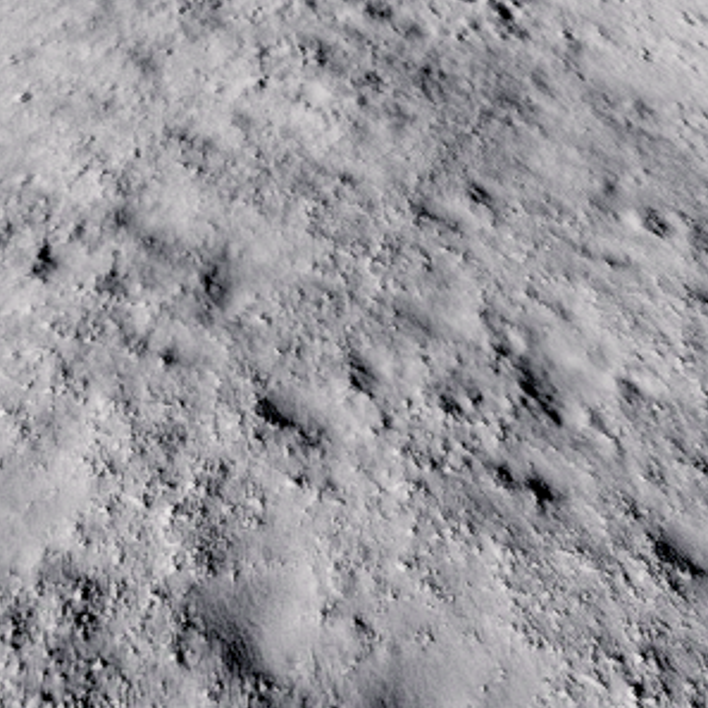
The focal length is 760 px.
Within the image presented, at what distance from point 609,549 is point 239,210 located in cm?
653

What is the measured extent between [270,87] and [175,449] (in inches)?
304

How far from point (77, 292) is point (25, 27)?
7.62 metres

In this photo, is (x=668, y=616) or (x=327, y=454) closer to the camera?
(x=668, y=616)

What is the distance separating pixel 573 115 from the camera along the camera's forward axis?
13185 mm

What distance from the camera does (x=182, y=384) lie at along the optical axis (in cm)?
841

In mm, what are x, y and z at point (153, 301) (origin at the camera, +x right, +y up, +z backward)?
(-2234, 679, -9335)

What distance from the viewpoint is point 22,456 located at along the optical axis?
777cm

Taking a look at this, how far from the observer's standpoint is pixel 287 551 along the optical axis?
7.06 metres

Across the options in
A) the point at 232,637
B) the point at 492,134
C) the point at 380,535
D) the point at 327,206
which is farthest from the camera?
the point at 492,134

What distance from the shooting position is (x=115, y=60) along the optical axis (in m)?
13.5

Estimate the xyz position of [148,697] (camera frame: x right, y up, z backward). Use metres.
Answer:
(-1.37, -2.36, -6.23)

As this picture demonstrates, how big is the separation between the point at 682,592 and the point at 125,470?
5.11 metres

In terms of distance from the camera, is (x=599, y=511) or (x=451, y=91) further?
(x=451, y=91)

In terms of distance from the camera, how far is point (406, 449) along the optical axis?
7.87 metres

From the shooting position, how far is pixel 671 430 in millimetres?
8126

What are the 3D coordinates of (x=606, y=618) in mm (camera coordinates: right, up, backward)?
(2155, -2181, -6574)

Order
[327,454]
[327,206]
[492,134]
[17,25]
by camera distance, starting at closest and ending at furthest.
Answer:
[327,454] < [327,206] < [492,134] < [17,25]

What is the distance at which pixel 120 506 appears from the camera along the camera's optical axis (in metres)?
7.38

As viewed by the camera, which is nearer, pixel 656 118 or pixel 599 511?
pixel 599 511

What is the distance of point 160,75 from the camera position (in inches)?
522

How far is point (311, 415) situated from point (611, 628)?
346cm

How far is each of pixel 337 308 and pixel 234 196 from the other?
2701mm
